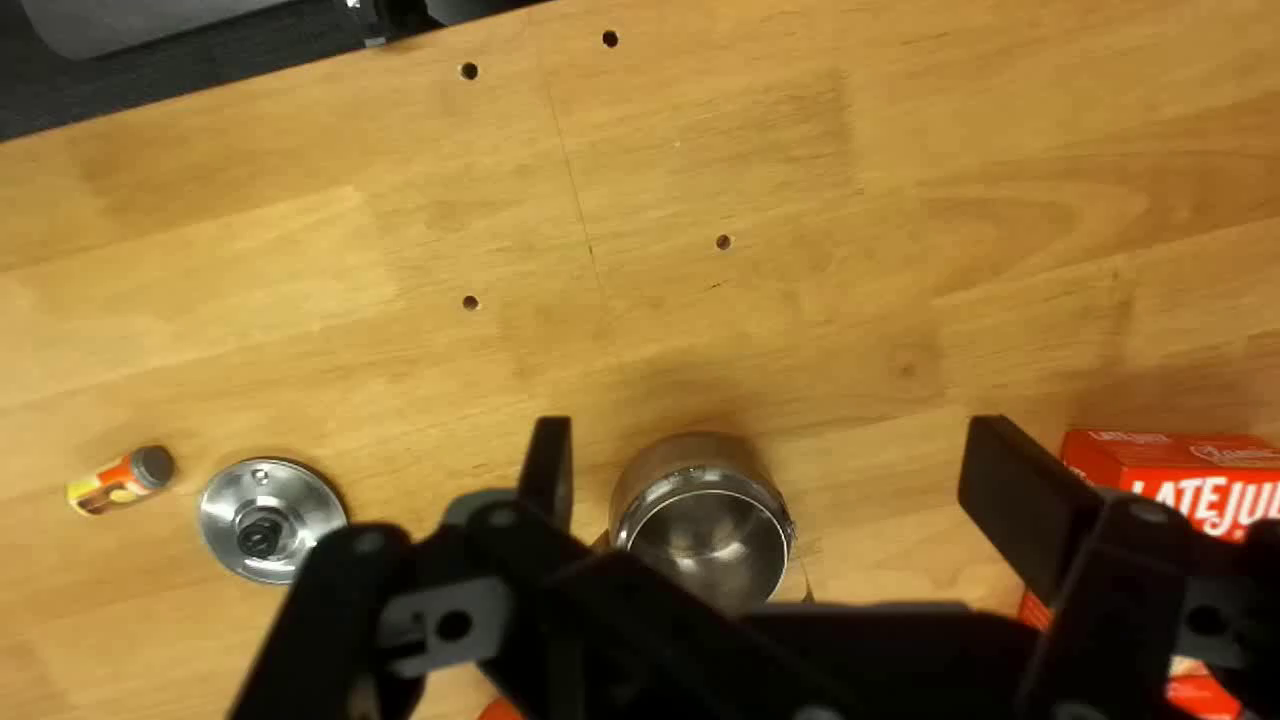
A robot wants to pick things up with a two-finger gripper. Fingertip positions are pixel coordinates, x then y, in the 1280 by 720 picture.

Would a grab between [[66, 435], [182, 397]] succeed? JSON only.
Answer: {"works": false, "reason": "misses"}

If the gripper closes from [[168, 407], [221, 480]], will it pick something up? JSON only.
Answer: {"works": false, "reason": "misses"}

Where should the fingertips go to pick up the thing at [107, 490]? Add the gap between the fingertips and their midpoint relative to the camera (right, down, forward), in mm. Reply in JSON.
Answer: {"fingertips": [[110, 442], [157, 500]], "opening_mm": 47, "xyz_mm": [-328, 70, 474]}

